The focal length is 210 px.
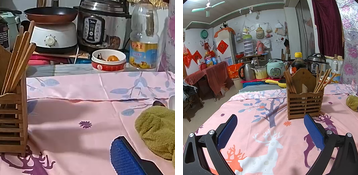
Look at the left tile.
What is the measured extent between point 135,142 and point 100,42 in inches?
24.19

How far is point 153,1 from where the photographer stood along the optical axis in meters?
0.652

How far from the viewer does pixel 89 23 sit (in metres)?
0.889

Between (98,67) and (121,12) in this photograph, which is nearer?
(98,67)

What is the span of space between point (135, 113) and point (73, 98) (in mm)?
161

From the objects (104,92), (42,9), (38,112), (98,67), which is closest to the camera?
(38,112)

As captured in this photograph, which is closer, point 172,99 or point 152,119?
point 152,119

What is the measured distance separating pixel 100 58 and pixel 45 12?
456mm

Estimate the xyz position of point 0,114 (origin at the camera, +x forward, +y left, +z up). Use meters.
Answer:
(0.292, 0.130, -0.042)

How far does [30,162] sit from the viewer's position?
31.2 centimetres

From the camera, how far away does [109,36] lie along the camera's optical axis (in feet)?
2.983

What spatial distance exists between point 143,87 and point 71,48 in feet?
1.457

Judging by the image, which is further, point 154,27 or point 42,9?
point 42,9

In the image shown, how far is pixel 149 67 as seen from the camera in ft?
2.332

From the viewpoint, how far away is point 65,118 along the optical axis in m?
0.438

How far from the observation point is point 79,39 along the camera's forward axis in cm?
96.2

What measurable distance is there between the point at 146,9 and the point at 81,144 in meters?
0.533

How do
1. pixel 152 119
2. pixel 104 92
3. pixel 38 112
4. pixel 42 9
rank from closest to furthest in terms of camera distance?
pixel 152 119 → pixel 38 112 → pixel 104 92 → pixel 42 9

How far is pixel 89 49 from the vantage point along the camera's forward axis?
0.943 m

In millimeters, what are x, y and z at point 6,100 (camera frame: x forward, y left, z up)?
(285, 117, -20)

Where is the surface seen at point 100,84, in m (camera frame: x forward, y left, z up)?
(0.600, -0.039, 0.010)

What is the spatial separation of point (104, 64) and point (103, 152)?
1.192ft

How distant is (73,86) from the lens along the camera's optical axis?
0.571 meters
